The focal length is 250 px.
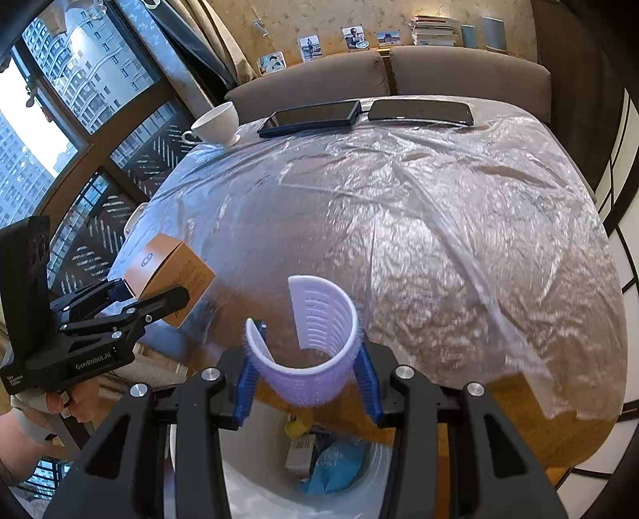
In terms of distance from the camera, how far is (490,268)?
0.455 feet

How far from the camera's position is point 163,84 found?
0.967 metres

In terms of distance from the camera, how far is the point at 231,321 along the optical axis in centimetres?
19.5

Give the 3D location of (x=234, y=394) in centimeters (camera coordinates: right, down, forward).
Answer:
(-2.4, 4.2, 7.1)

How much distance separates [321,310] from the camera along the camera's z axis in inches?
4.18

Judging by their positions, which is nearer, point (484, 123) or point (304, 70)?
point (484, 123)

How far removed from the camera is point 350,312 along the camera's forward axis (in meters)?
0.086

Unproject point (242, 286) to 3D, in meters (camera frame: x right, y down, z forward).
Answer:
(-0.058, 0.015, 0.210)

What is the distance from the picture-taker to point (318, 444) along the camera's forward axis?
1.134 ft

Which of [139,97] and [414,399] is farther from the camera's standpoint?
[139,97]

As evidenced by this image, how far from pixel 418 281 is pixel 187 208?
31.7 centimetres

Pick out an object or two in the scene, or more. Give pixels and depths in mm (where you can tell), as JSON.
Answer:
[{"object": "white bin", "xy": [359, 495]}, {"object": "purple hair roller", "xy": [315, 351]}, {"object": "plastic-covered table", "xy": [439, 239], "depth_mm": 165}]

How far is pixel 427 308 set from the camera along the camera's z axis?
0.477ft

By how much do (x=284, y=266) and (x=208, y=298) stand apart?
8.1 centimetres

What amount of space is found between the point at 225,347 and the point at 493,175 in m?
0.289

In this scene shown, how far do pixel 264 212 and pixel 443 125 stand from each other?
0.796 ft

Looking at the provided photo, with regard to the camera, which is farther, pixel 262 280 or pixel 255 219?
pixel 255 219

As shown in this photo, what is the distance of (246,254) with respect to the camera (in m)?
0.228
